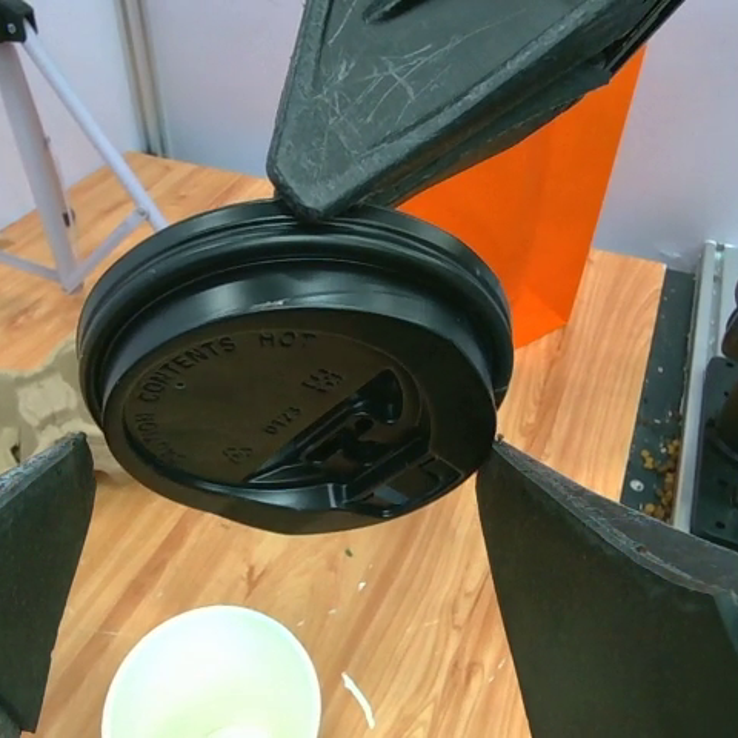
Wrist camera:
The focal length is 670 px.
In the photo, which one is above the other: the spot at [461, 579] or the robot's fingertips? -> The robot's fingertips appear above the spot at [461, 579] in the photo.
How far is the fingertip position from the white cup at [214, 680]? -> 219 millimetres in a straight line.
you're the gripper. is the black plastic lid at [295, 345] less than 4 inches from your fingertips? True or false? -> true
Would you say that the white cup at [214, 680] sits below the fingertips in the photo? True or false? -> True.
